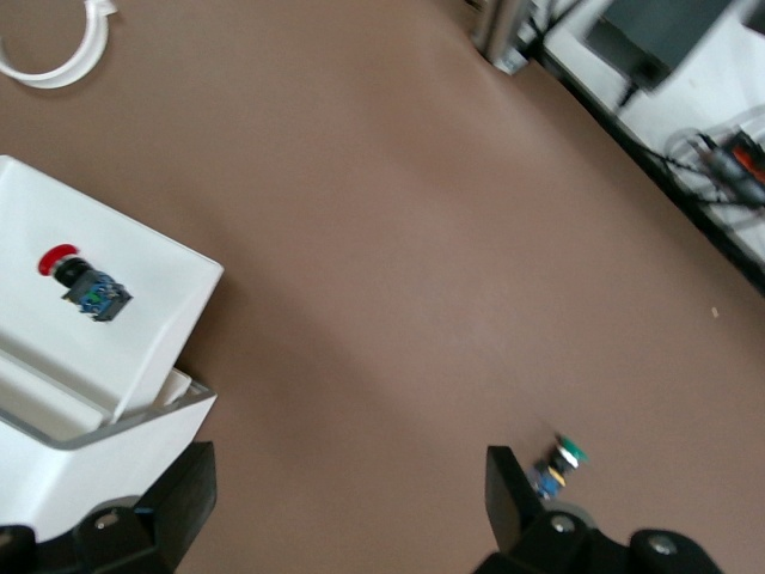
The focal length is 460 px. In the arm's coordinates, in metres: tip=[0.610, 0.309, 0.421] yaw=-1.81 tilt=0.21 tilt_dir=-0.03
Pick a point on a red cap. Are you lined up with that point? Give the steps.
Red cap: at (51, 257)
Where the gripper would land: (390, 367)
Offset right in the picture ≈ -0.313 m
Offset up in the picture ≈ 0.119 m
Picture right, in the arm's axes = (cos(yaw), sin(yaw)) = (cos(-1.81), sin(-1.81)) = (-0.237, -0.972)
Picture up, in the arm's axes = (-sin(yaw), cos(yaw)) = (0.972, -0.237)
Move = offset right · picture right + offset up · picture up = -0.313 · (-0.237, -0.972) + 0.119 · (0.972, -0.237) = (0.190, 0.276) m
New position = tip + move = (0.610, 0.309) + (0.190, 0.276) = (0.800, 0.585) m
Length of the move = √(0.190² + 0.276²) = 0.335 m
Lined up (within 0.02 m)? 0.335 ≥ 0.02, so no
